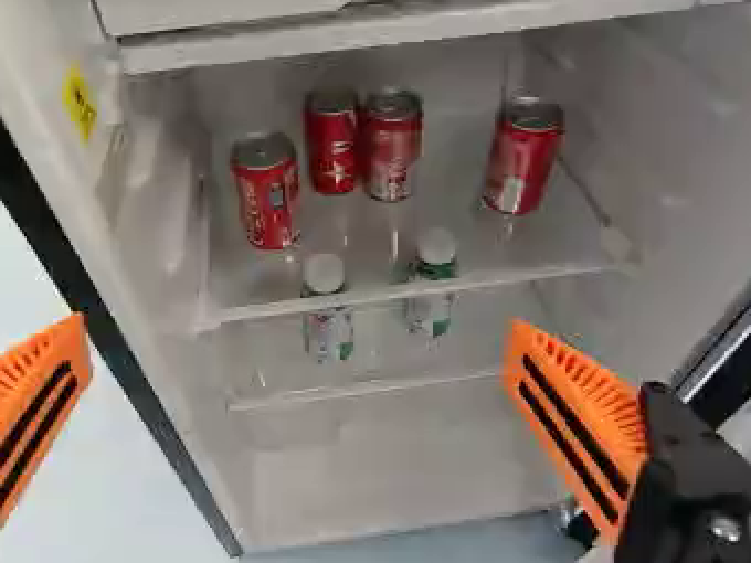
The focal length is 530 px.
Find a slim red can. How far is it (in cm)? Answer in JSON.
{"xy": [330, 113], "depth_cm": 48.8}
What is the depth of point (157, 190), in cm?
38.5
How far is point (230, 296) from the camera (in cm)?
52.3
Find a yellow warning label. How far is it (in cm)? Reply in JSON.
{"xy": [78, 104], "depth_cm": 25.5}
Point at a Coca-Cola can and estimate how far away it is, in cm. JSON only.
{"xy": [394, 115], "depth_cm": 48.0}
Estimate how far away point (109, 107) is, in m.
0.295
